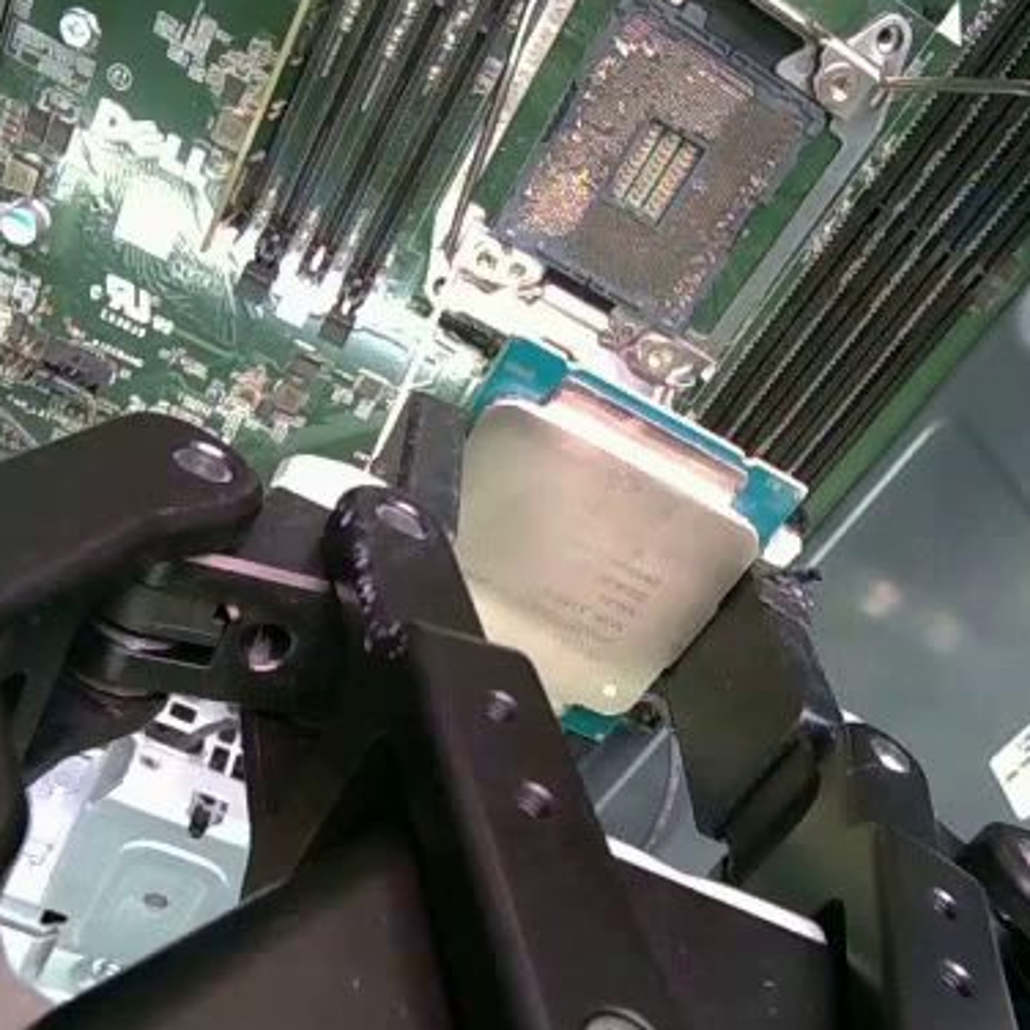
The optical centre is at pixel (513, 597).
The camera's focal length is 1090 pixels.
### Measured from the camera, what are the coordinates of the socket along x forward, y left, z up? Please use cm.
(23.8, -3.1, 9.5)

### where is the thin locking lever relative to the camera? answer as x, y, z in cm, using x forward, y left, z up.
(21.8, -10.4, 10.4)

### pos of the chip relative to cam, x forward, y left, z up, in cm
(14.7, -1.3, 0.5)

